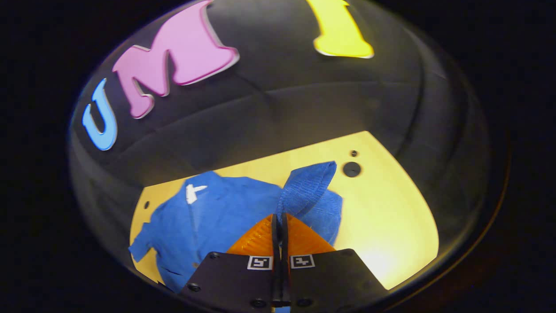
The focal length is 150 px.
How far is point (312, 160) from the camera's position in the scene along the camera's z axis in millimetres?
411

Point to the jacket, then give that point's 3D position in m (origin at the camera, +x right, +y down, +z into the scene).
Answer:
[214,217], at (-0.171, 0.185, 0.318)

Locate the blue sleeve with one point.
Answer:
(309,190)

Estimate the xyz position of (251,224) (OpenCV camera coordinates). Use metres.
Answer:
(-0.060, 0.173, 0.283)

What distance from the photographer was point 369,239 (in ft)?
0.635

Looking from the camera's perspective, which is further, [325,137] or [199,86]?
[325,137]

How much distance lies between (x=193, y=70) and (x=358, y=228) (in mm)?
509

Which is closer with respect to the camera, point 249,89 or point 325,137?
point 249,89

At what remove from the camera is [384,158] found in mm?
339

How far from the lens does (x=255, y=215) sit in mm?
303

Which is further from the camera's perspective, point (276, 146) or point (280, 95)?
point (276, 146)

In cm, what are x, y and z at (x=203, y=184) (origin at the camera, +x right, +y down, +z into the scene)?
(-25.5, 10.6, 42.6)

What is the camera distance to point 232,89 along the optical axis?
0.874 feet

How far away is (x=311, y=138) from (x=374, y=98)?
258 mm

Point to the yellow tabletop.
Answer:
[391,217]

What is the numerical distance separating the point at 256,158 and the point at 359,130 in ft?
1.246

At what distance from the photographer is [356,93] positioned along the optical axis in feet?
1.009

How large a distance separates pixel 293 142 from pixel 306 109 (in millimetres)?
131

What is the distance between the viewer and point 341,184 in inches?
12.71

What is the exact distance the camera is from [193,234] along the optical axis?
0.282m
